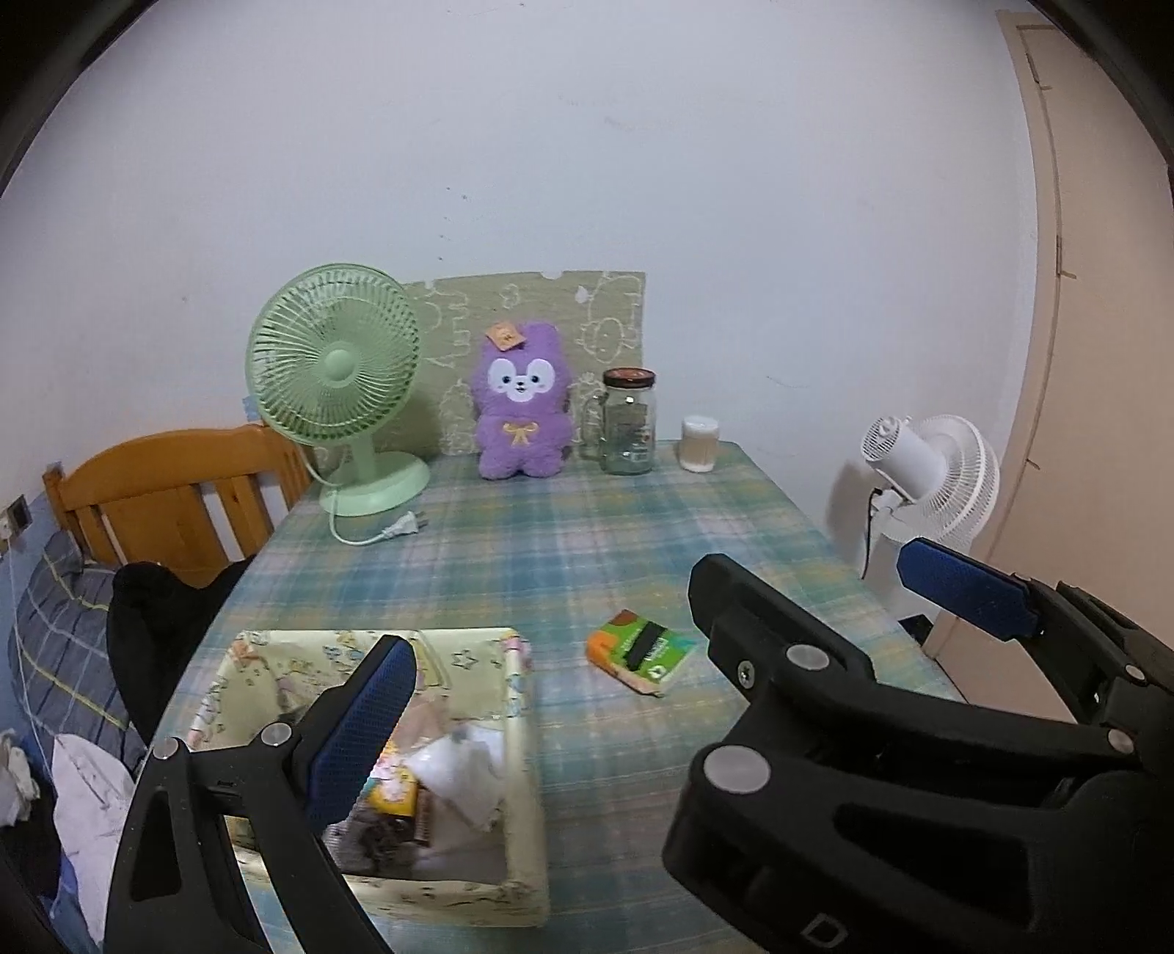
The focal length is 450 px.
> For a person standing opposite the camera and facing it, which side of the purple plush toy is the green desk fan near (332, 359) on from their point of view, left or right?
right
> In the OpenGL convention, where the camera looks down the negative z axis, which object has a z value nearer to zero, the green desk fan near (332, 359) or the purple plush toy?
the green desk fan
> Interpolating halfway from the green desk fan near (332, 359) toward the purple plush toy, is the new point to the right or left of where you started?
right
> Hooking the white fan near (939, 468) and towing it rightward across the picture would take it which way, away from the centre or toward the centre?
away from the centre
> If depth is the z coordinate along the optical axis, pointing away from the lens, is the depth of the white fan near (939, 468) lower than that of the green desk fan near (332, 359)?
no
